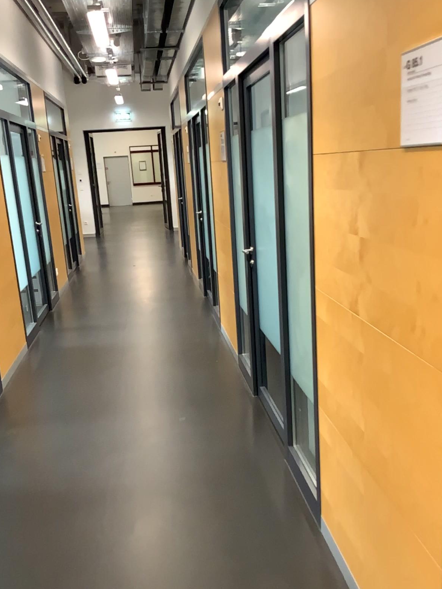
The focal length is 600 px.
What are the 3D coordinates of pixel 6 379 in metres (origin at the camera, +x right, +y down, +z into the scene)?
(-1.65, 0.66, 4.59)

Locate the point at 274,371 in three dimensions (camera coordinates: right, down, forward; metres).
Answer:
(0.33, 0.48, 3.70)

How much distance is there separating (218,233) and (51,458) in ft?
7.20

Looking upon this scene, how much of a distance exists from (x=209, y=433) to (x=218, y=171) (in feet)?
6.57

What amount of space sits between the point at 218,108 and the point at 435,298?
3.33 meters

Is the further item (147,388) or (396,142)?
(147,388)

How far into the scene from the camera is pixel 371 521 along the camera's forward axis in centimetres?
190

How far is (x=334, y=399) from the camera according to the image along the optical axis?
2.18 metres

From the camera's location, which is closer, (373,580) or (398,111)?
(398,111)

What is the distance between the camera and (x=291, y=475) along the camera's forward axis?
2.95 m

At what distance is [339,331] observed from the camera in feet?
6.72

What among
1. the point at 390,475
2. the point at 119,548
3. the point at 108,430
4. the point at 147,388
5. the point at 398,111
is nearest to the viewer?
the point at 398,111

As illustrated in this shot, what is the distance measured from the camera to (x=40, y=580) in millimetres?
2339

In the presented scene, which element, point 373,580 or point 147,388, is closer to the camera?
point 373,580

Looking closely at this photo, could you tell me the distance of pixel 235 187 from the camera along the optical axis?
438 centimetres

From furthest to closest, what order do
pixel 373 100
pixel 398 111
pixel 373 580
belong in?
pixel 373 580
pixel 373 100
pixel 398 111

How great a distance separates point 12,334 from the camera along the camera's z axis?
16.0 feet

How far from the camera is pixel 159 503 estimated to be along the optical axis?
2.82 meters

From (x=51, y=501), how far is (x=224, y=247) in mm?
2422

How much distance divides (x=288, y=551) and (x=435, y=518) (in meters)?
1.12

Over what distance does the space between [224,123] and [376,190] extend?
113 inches

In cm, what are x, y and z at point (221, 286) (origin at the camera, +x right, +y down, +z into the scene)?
(0, -6, 496)

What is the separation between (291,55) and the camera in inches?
116
